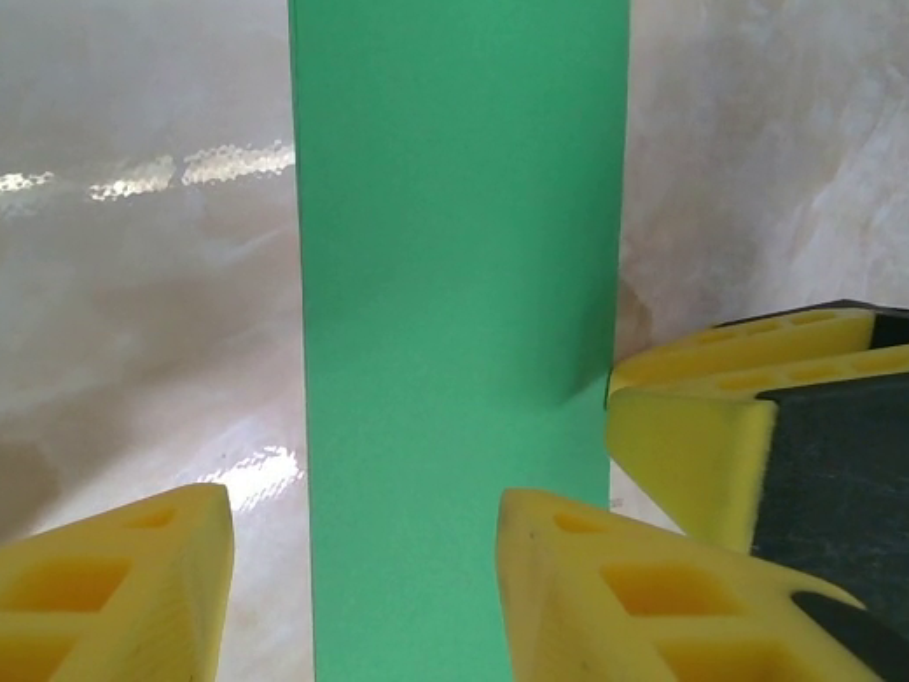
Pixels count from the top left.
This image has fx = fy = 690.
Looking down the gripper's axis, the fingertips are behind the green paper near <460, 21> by 7.2 centimeters.
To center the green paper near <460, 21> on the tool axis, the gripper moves 1.8 centimeters to the right and 5.6 centimeters up.
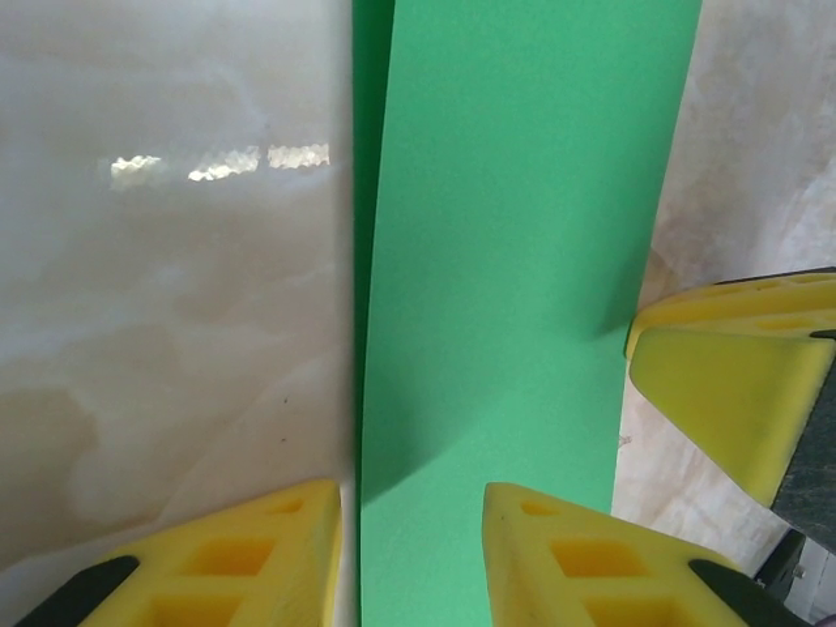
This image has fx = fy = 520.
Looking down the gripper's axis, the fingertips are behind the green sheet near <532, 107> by 3.7 centimeters.
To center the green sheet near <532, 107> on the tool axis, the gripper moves 2.2 centimeters to the right and 6.5 centimeters up.
